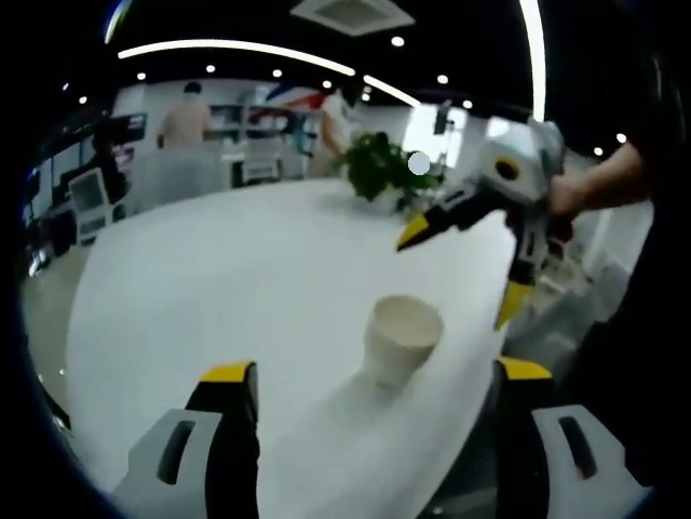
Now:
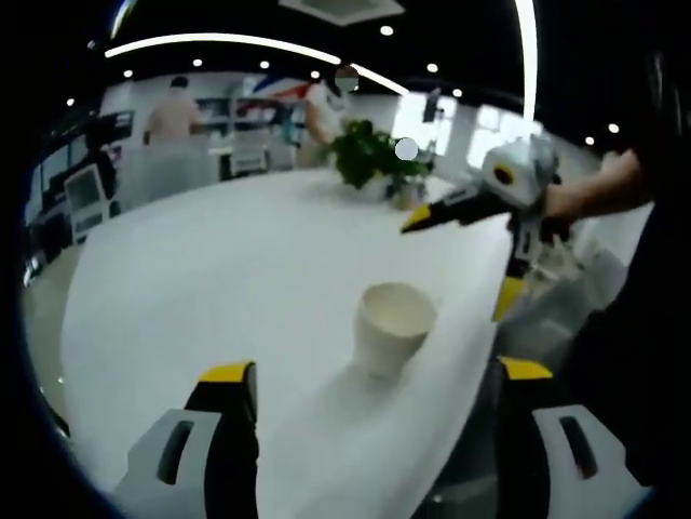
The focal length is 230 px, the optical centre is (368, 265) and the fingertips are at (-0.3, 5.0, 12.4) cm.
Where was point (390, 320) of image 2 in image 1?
[400, 332]
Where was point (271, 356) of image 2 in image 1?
[278, 362]
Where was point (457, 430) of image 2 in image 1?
[460, 440]
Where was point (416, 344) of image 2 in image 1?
[423, 355]
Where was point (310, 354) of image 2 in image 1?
[319, 362]
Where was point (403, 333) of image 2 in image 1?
[411, 344]
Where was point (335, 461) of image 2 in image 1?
[339, 467]
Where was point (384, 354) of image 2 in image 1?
[393, 364]
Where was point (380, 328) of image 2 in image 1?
[390, 339]
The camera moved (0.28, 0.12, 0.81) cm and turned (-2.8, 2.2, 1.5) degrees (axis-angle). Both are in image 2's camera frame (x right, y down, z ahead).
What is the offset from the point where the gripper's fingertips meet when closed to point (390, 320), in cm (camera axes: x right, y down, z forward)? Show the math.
Same point in image 1: (400, 332)
Lens distortion: small
With the camera's turn undone = (400, 332) rotated by (2.8, -2.2, -1.5) degrees = (392, 319)
Disparity in x = 392 − 390 = 2 px, too small to triangulate
Depth ≈ 20.7 cm
Right of the camera = (x − centre x) × depth ÷ focal length = (390 − 368) × 20.7 ÷ 230 = 2.0 cm
Down from the camera = (y − centre y) × depth ÷ focal length = (320 − 265) × 20.7 ÷ 230 = 5.0 cm
Offset = (right, down, depth) − fingertips = (2.0, 5.0, 20.7) − (-0.3, 5.0, 12.4) = (2.3, 0.0, 8.3) cm
Between the fingers? no
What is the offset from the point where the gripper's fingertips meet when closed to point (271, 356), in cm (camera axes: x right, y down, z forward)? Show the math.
Same point in image 1: (278, 362)
Lens distortion: too large to triangulate
Depth ≈ 25.7 cm
Right of the camera ≈ -12.3 cm
Down from the camera ≈ 11.5 cm
Offset = (right, down, depth) − fingertips = (-12.3, 11.5, 25.7) − (-0.3, 5.0, 12.4) = (-12.0, 6.5, 13.3) cm
Between the fingers? no
